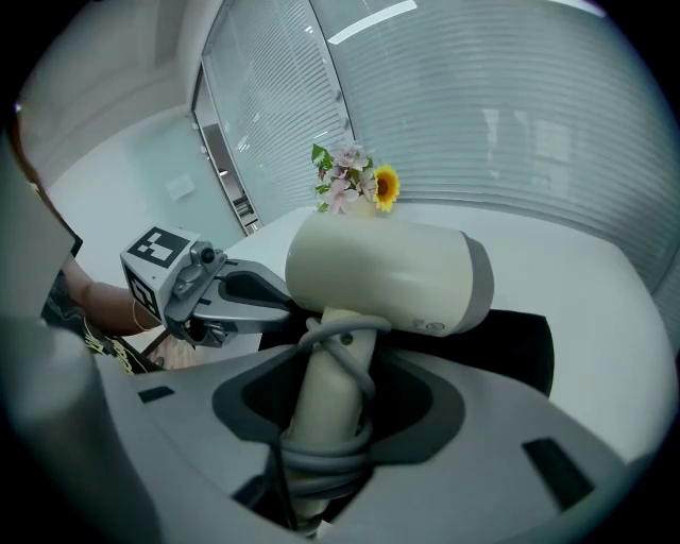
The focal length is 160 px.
The actual distance between pixel (273, 153) and pixel (398, 270) is close to 95.0 cm.
The actual distance between pixel (271, 257) and pixel (345, 275) is close to 35.9 cm.
The actual distance between pixel (387, 226) and pixel (240, 300) is close to 15.3 cm.
